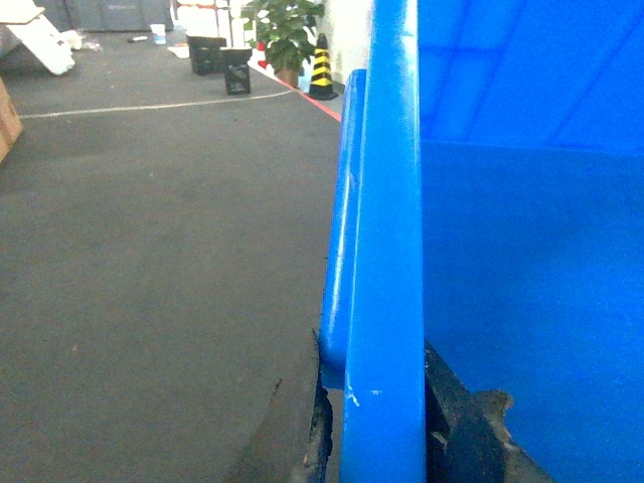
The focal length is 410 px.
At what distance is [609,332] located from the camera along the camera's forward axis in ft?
0.801

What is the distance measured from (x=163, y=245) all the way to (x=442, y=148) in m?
0.482

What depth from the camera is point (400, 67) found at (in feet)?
0.379

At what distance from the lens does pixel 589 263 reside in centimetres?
26.6

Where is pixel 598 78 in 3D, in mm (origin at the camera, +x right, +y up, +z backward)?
(158, 102, -241)

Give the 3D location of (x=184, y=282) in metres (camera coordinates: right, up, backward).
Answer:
(-0.198, -0.043, -0.551)

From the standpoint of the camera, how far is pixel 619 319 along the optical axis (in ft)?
0.813

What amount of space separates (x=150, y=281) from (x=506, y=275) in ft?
1.515

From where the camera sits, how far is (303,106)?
1.249 metres

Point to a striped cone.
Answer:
(322, 68)

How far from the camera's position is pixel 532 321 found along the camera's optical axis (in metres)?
0.246

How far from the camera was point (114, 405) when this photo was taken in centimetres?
38.4

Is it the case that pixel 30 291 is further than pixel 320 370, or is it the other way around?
pixel 30 291

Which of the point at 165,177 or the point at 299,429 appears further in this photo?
the point at 165,177

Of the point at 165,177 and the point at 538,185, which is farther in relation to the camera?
the point at 165,177

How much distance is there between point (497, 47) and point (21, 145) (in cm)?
107.9

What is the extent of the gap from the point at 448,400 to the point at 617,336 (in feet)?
0.746

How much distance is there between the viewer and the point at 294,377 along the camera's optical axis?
8.1 cm
